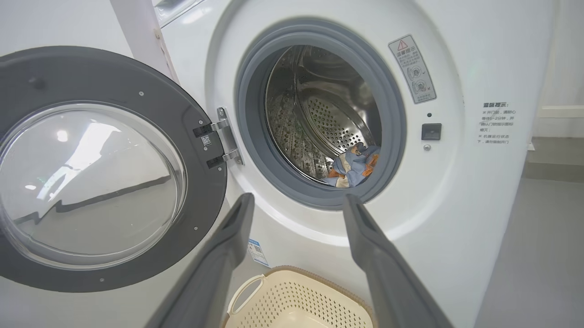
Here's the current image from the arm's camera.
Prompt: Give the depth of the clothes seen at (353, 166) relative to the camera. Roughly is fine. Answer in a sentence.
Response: The distance from the camera to the clothes seen at (353, 166) is 0.48 m.

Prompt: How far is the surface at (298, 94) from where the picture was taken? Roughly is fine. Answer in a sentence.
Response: The surface at (298, 94) sits 0.70 m from the camera.

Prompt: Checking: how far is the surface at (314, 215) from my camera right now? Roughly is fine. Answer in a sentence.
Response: In this image, the depth of the surface at (314, 215) is roughly 0.48 m.

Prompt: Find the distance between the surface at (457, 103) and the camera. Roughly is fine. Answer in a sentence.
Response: The photo places the surface at (457, 103) at a depth of 0.25 m.

